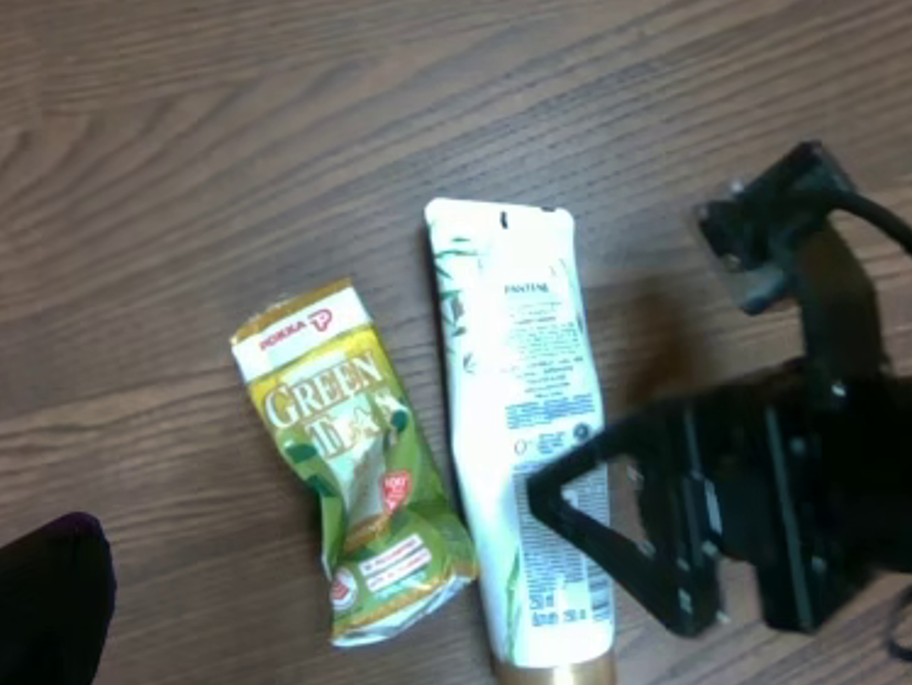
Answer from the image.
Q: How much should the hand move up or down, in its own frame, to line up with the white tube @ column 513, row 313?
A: down 82 mm
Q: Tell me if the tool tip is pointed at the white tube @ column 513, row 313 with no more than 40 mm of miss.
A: no
